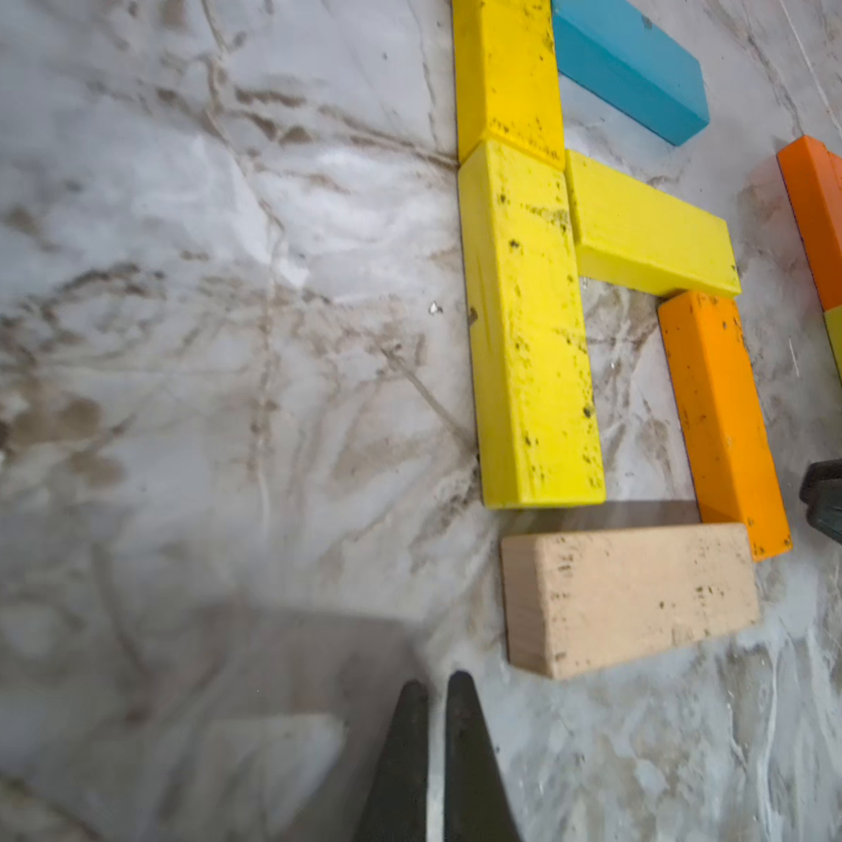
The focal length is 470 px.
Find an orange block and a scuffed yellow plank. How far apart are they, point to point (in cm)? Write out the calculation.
Orange block: pixel (739, 495), depth ~ 15.4 cm
Scuffed yellow plank: pixel (528, 335), depth ~ 11.6 cm
Difference in the image plane ~ 8.8 cm
Depth difference = 15.4 - 11.6 = 3.8 cm
Straight-line distance = sqrt(difference in the image plane**2 + depth difference**2) = sqrt(8.8**2 + 3.8**2) = 9.6 cm
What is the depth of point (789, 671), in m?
0.174
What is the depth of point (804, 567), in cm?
19.4
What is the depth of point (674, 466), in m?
0.162
